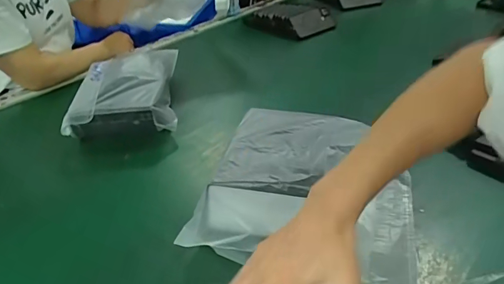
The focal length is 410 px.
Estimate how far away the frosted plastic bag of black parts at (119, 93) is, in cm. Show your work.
Edges: (60, 127), (177, 117)
Actual size ≈ 25.8 cm
Size in the image = sqrt((177 - 60)^2 + (127 - 117)^2) = 117 px
Depth = focal length * actual size / size in the image = 410 * 25.8 / 117 = 90.4 cm
